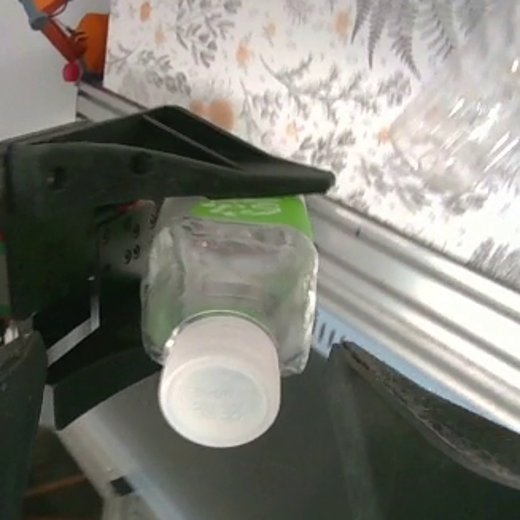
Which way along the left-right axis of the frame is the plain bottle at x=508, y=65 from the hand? Right.
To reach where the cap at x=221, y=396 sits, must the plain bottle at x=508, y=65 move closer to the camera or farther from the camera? Closer.
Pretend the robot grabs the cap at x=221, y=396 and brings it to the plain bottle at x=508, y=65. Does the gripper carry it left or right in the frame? Right.
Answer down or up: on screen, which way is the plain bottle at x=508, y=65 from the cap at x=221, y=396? Up.
